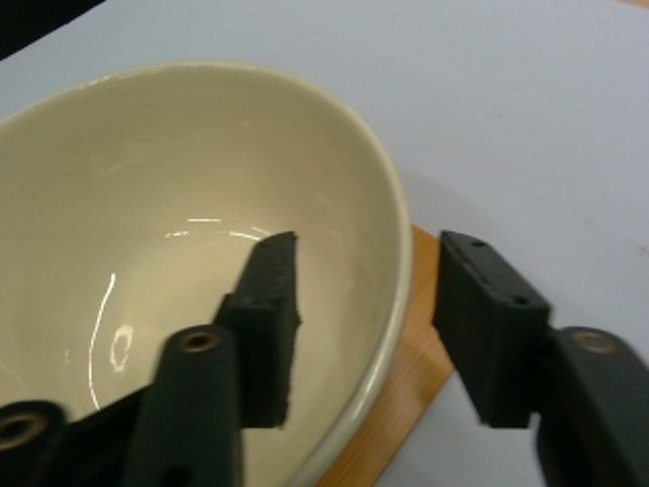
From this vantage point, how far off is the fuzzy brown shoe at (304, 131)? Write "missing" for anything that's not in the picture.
missing
How far is pixel (635, 285) located from pixel (138, 287)?
Best guess: 17.7 centimeters.
What depth does the camera see pixel (518, 173) at?
It's roughly 18.3 centimeters from the lens.
Is a bowl in the frame? Reply YES or NO.
YES
